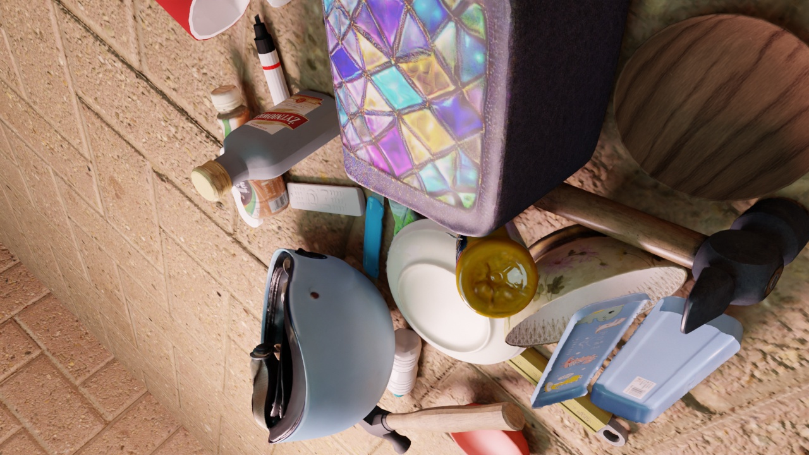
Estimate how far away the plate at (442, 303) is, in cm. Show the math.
Opposite edges: (405, 226), (490, 364)
Real size across the view ~ 17.1 cm
Size in the image = sqrt((490 - 405)**2 + (364 - 226)**2) = 162 px
Focal length ~ 580 px
Distance from the camera = focal length * real size / size in the image = 580 * 17.1 / 162 = 61.2 cm
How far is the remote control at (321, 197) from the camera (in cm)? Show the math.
Opposite edges: (288, 196), (365, 202)
Real size across the view ~ 9.3 cm
Size in the image = sqrt((365 - 288)**2 + (202 - 196)**2) = 77 px
Distance from the camera = focal length * real size / size in the image = 580 * 9.3 / 77 = 70.1 cm
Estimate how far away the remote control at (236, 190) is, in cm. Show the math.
Opposite edges: (219, 151), (260, 225)
Real size across the view ~ 12.0 cm
Size in the image = sqrt((260 - 219)**2 + (225 - 151)**2) = 85 px
Distance from the camera = focal length * real size / size in the image = 580 * 12.0 / 85 = 81.9 cm
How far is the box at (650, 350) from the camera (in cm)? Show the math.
Opposite edges: (567, 326), (738, 351)
Real size across the view ~ 14.8 cm
Size in the image = sqrt((738 - 567)**2 + (351 - 326)**2) = 173 px
Distance from the camera = focal length * real size / size in the image = 580 * 14.8 / 173 = 49.6 cm
